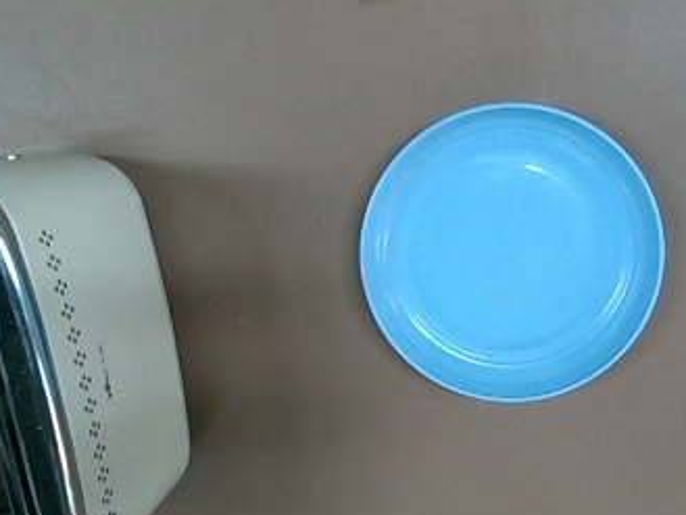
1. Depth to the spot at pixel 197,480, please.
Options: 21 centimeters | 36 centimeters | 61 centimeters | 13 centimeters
61 centimeters
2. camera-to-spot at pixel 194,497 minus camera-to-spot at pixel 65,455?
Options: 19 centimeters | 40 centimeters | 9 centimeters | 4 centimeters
19 centimeters
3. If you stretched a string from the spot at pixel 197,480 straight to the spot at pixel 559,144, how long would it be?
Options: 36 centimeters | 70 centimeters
36 centimeters
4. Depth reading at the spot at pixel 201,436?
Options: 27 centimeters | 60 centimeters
60 centimeters
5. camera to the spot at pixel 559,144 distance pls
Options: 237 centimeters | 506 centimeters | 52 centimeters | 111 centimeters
52 centimeters
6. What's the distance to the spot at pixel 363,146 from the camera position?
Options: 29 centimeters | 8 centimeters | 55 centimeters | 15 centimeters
55 centimeters
